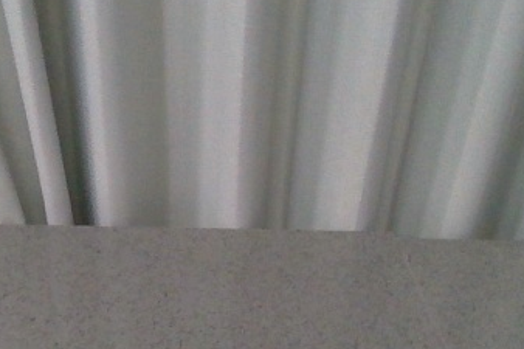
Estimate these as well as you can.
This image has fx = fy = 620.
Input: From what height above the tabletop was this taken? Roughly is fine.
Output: approx. 14 inches
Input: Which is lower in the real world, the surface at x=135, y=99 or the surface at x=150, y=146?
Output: the surface at x=150, y=146
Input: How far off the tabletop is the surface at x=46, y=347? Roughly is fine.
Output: approx. 0 inches
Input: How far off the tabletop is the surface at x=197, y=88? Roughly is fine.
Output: approx. 6 inches
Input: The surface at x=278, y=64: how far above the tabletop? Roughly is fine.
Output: approx. 6 inches
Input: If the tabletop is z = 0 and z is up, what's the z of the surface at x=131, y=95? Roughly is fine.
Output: approx. 5 inches
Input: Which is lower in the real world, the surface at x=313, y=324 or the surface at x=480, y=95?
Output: the surface at x=313, y=324
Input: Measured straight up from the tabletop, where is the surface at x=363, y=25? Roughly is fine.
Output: approx. 8 inches
